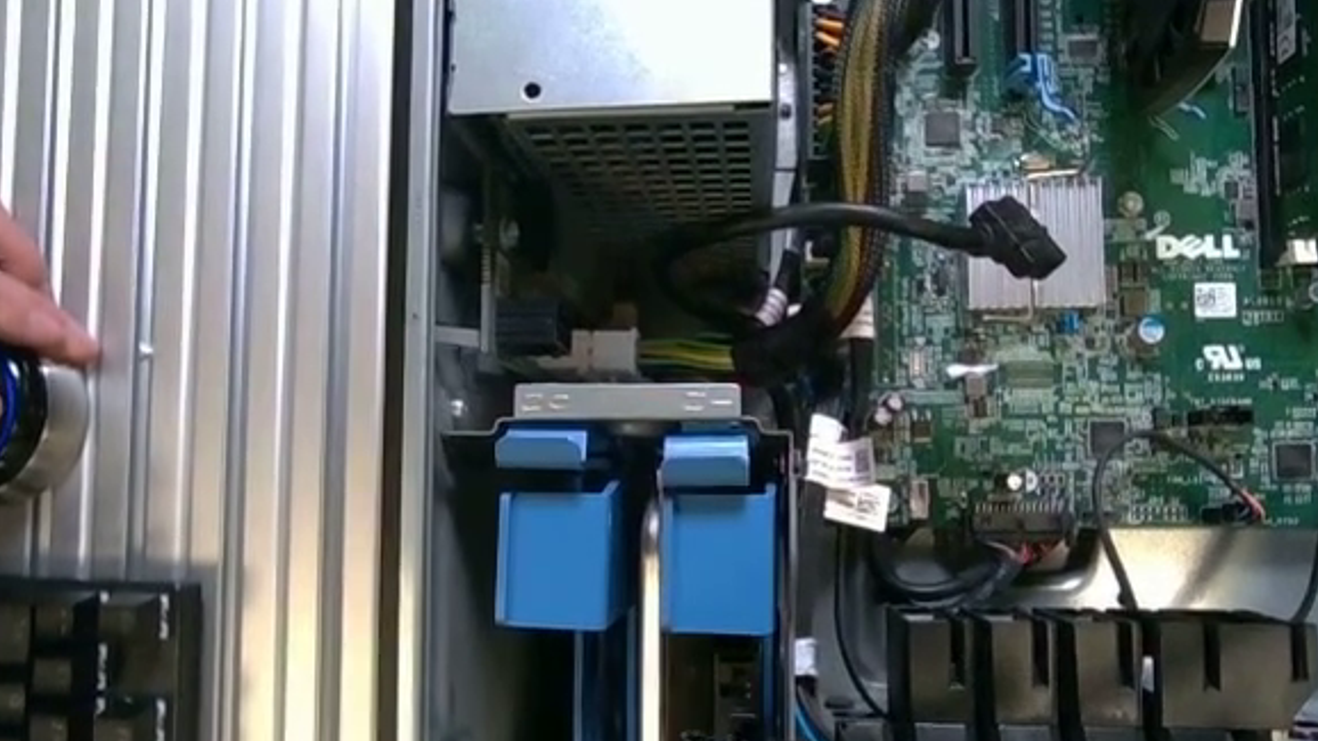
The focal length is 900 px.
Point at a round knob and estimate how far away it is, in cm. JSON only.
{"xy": [21, 454], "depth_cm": 33.2}
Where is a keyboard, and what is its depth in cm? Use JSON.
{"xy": [71, 676], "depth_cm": 31.3}
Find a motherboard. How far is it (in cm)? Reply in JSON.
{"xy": [1221, 311], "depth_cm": 29.6}
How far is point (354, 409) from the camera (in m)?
0.348
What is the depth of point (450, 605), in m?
0.175
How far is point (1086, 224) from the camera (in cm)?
29.1
